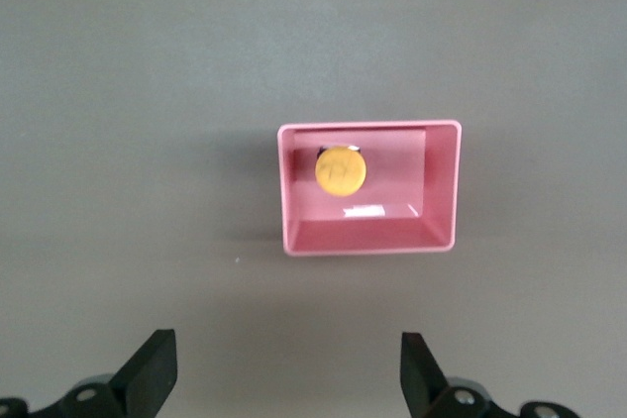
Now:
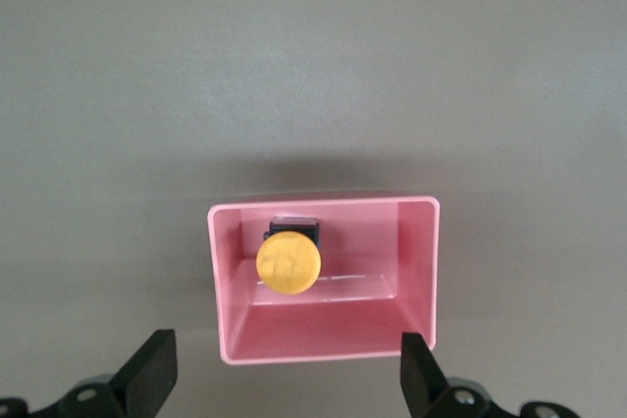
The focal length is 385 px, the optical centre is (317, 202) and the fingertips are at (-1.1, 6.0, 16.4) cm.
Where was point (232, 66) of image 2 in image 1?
[290, 17]
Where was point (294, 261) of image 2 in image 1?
[346, 168]
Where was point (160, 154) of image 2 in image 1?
[231, 91]
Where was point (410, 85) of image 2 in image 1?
[439, 33]
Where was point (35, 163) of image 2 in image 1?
[128, 99]
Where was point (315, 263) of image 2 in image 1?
[362, 170]
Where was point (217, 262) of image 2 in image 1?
[283, 172]
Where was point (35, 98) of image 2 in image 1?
[130, 44]
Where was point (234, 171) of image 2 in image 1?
[291, 106]
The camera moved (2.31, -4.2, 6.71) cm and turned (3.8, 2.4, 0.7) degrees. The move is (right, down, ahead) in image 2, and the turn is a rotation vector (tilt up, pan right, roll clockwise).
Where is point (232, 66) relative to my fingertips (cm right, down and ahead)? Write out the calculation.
Same point in image 1: (290, 17)
Lens distortion: small
With the camera's turn undone = (290, 17) rotated by (-3.8, -2.4, -0.7) degrees = (273, 47)
Parallax in x = 273 - 232 = 41 px
Pixels from centre = 273 - 317 = -44 px
Depth = (focal length · move right - pixels from centre · move ahead) / parallax = (385 · 2.31 - (-44) · 6.71) / 41 = (889.35 - (-295.24)) / 41 = 1184.59 / 41 = 28.9 cm
Right of the camera = (x - centre x) · depth / focal length = (232 - 317) · 28.9 / 385 = -6.4 cm
Down from the camera = (y - centre y) · depth / focal length = (66 - 202) · 28.9 / 385 = -10.2 cm
From the fingertips = (right, down, depth) - fingertips = (-6.4, -10.2, 28.9) - (-1.1, 6.0, 16.4) = (-5.3, -16.2, 12.5) cm
Between the fingers? no
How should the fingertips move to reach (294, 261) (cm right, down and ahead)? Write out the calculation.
Same point in image 1: (346, 168)
Lens distortion: small
With the camera's turn undone = (346, 168) rotated by (-3.8, -2.4, -0.7) degrees = (329, 193)
Parallax in y = 193 - 261 = -68 px
Pixels from centre = 193 - 202 = -9 px
Depth = (focal length · move down - pixels from centre · move ahead) / parallax = (385 · (-4.2) - (-9) · 6.71) / (-68) = (-1617 - (-60.39)) / (-68) = -1556.61 / (-68) = 22.9 cm
Right of the camera = (x - centre x) · depth / focal length = (294 - 317) · 22.9 / 385 = -1.4 cm
Down from the camera = (y - centre y) · depth / focal length = (261 - 202) · 22.9 / 385 = 3.5 cm
From the fingertips = (right, down, depth) - fingertips = (-1.4, 3.5, 22.9) - (-1.1, 6.0, 16.4) = (-0.3, -2.5, 6.5) cm
Between the fingers? no
